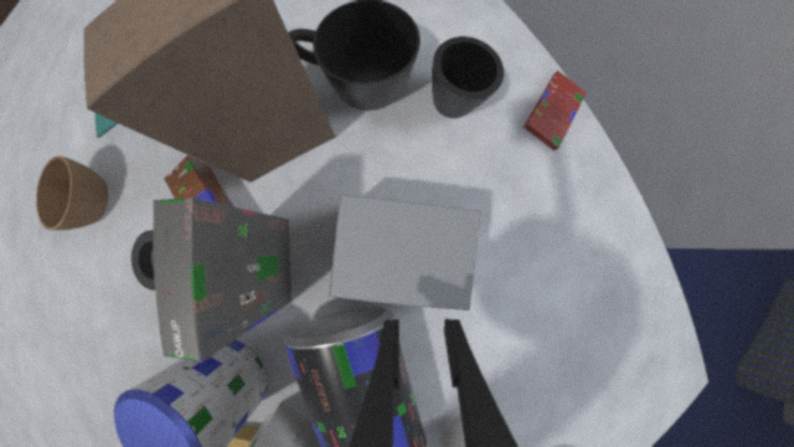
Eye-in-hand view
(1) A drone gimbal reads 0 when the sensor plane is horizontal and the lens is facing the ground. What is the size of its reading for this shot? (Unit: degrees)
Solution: 3
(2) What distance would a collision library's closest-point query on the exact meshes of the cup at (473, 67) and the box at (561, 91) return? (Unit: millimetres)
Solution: 44
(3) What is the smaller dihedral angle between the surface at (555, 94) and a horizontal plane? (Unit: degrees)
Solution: 0
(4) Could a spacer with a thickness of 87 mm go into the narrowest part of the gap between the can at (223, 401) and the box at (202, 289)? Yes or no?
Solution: No.
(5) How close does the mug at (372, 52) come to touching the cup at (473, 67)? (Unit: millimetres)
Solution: 10
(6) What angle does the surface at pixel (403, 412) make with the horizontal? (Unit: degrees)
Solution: 52
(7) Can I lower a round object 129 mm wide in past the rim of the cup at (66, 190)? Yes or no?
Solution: No.
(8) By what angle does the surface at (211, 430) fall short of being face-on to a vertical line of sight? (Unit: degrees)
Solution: 90
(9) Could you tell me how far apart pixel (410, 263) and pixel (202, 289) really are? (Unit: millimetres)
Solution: 111
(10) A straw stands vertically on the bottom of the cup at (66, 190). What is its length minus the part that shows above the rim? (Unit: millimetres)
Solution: 50
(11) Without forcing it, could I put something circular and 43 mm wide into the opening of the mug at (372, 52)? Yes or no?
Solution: Yes.
